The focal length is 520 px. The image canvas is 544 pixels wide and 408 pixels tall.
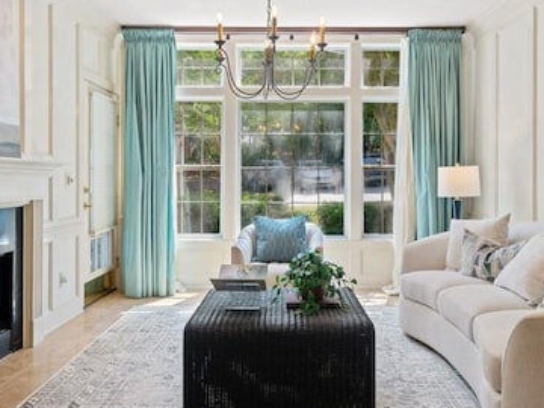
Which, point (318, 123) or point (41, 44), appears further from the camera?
point (318, 123)

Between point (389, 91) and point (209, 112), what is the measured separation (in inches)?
78.4

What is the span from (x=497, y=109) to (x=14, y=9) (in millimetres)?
4076

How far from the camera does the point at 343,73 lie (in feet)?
18.4

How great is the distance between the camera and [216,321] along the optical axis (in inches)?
106

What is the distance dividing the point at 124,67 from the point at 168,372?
334 cm

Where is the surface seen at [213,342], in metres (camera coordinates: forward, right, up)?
(2.60, -0.28, -0.67)

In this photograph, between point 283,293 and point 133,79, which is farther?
point 133,79

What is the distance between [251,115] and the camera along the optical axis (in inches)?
223

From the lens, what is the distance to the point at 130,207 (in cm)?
534

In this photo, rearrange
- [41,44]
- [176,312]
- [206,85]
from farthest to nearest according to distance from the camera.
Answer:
[206,85] > [176,312] > [41,44]

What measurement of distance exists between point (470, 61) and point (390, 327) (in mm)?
2909

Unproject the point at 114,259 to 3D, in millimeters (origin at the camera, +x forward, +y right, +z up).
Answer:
(5556, -1649, -568)

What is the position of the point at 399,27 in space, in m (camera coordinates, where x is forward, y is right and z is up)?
(5.27, 1.35, 1.86)

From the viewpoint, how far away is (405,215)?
5334 mm

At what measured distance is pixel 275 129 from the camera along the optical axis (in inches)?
223

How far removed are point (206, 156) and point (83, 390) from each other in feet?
10.2

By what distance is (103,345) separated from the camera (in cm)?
384

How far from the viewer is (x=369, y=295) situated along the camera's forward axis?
5284mm

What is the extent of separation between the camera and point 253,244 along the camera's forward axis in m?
4.95

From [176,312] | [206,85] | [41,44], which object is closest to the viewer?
[41,44]

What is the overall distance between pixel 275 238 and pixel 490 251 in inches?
77.9

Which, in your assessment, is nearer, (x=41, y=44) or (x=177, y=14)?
(x=41, y=44)
